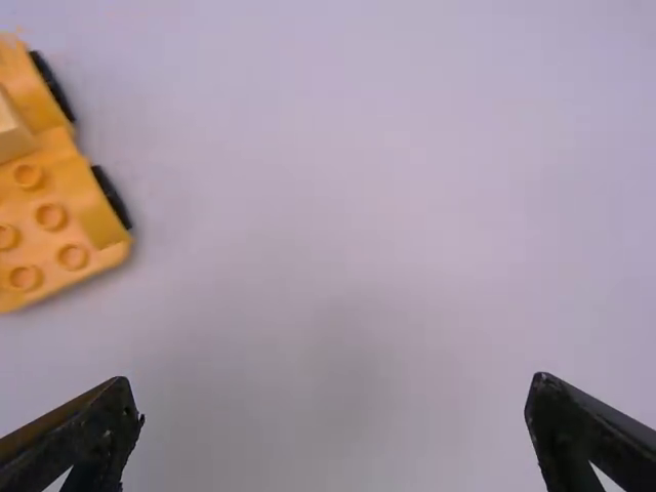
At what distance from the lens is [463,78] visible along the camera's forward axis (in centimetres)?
22.6

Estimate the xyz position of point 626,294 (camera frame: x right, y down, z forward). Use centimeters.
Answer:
(18.0, 2.6, 24.0)

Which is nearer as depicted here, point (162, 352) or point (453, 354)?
point (162, 352)

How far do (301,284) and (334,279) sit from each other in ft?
0.052

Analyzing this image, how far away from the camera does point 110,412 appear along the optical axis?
3.34 inches

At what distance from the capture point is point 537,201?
23.0 cm

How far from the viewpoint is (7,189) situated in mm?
136

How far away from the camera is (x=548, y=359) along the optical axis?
217mm

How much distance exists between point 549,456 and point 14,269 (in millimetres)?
163

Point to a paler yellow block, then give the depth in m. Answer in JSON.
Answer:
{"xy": [8, 134], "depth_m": 0.125}

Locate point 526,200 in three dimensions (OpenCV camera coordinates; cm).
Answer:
(11.2, -2.9, 22.7)

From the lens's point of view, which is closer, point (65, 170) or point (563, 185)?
point (65, 170)

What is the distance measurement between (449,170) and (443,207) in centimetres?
2.1

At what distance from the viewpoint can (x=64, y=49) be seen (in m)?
0.167

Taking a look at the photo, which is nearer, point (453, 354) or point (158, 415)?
point (158, 415)

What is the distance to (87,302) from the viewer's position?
0.516 ft

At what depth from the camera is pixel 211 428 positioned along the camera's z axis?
164 millimetres

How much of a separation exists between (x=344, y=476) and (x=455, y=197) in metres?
0.146
